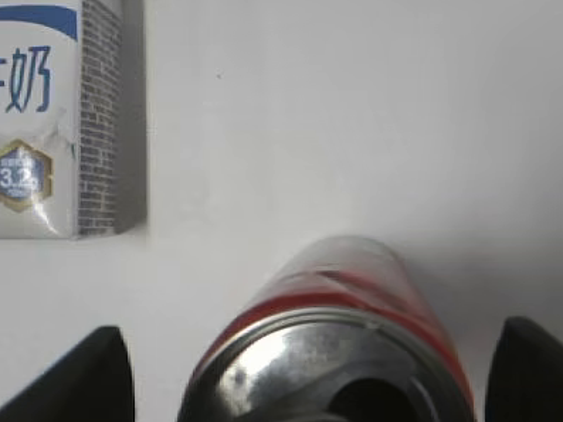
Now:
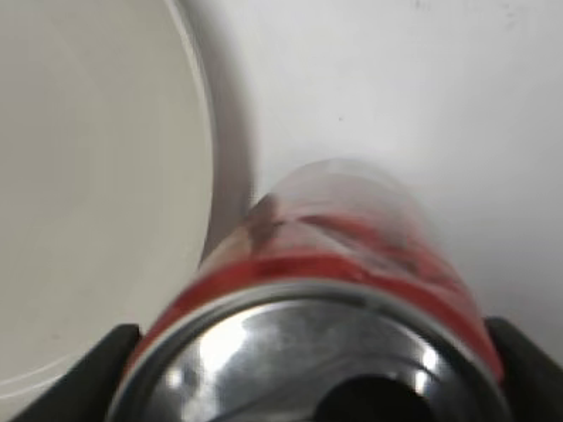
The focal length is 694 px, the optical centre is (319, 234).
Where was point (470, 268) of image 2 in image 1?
out of view
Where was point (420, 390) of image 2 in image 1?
moved
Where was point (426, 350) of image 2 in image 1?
moved
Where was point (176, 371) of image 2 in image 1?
moved
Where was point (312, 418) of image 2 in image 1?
moved
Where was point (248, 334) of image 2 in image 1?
moved
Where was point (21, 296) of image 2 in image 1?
out of view
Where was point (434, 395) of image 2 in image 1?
moved
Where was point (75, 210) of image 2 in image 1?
out of view
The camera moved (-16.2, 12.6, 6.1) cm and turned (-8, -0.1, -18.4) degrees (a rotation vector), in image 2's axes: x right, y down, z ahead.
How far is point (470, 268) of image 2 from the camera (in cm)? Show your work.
Same point in image 1: out of view, so can't triangulate
Depth ≈ 24.3 cm
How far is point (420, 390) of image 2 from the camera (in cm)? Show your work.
Same point in image 1: it moved, so can't triangulate
Depth ≈ 8.6 cm
